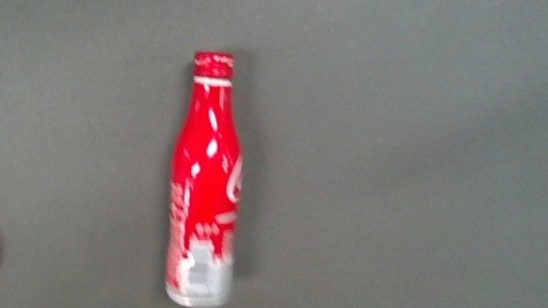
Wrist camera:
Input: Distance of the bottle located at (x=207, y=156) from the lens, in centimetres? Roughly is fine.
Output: 36 cm
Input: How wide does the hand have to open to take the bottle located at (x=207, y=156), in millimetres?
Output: 51 mm
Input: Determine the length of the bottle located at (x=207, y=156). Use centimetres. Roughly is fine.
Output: 19 cm
